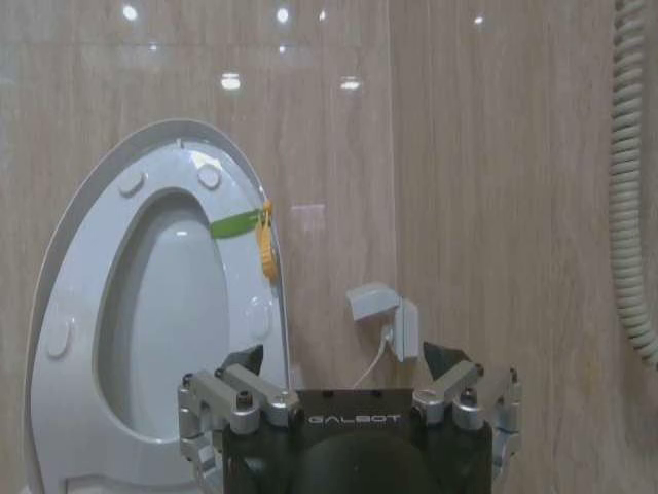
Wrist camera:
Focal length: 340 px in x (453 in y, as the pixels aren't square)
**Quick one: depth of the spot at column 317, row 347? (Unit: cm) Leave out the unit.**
85.4

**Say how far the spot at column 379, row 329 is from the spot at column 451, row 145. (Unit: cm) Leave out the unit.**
39.9

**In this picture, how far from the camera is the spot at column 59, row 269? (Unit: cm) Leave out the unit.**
52.9

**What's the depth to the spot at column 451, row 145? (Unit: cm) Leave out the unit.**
61.2

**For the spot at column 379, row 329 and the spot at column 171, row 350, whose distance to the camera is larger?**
spot at column 379, row 329

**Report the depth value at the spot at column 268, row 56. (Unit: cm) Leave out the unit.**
87.4

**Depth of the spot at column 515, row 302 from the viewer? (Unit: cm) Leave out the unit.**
44.2

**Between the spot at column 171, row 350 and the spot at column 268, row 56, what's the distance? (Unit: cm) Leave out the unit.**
61.0

